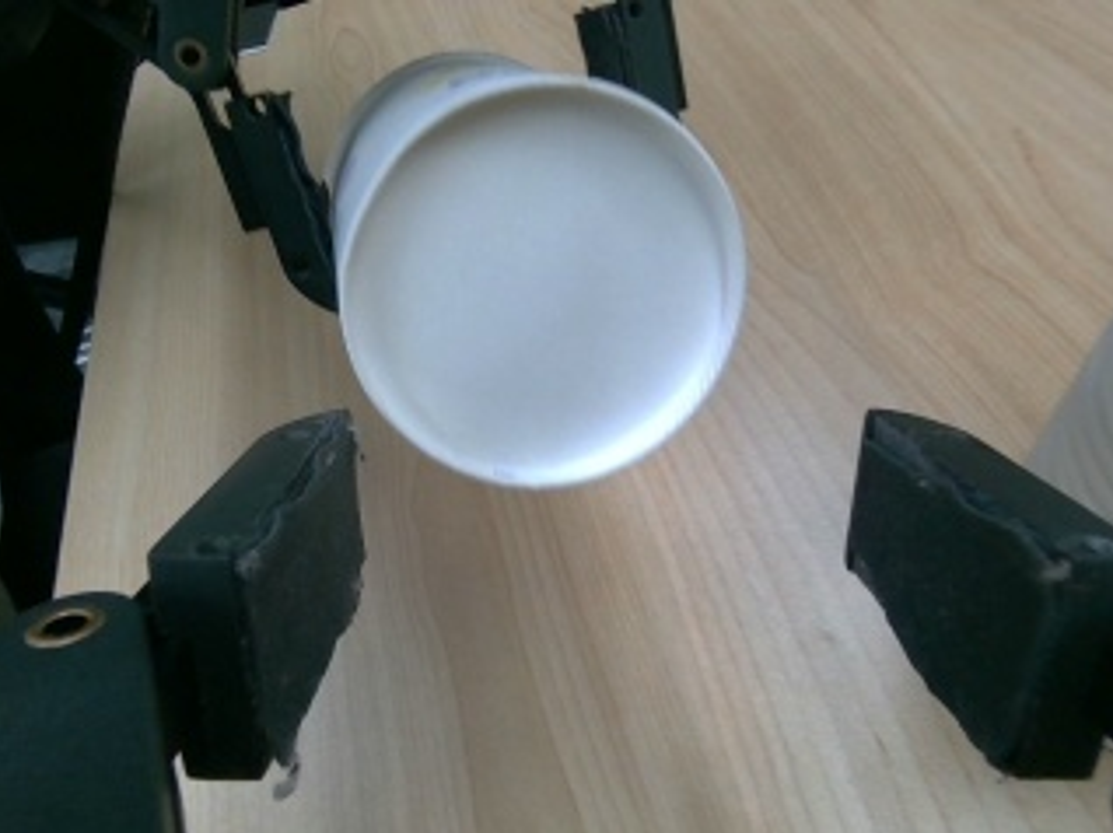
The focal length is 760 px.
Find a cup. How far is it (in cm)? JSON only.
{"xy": [544, 253], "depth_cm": 10.3}
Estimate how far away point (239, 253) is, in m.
0.311
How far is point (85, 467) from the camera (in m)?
0.257
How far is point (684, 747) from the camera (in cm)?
17.4
